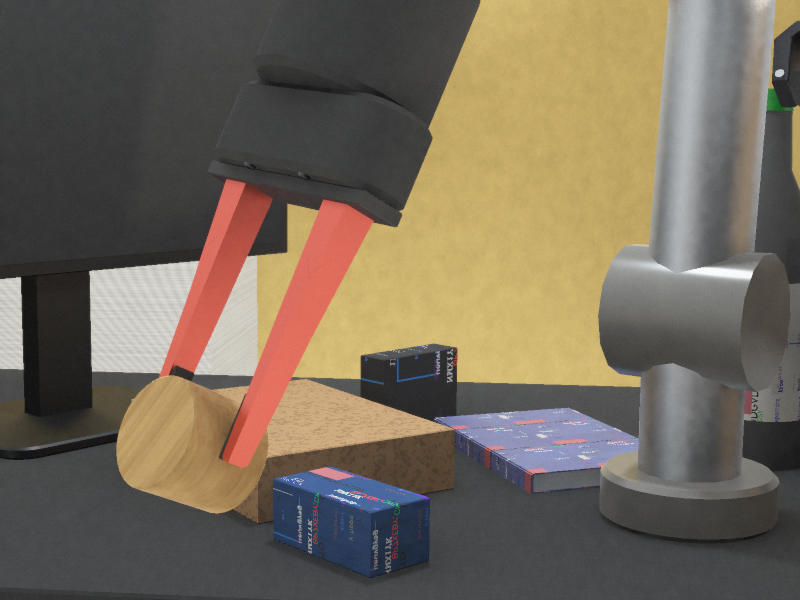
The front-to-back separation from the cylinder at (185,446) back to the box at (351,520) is 32 centimeters.
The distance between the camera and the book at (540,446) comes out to 105 centimeters.
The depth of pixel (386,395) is 114 centimeters.
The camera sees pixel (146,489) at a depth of 48 centimeters.
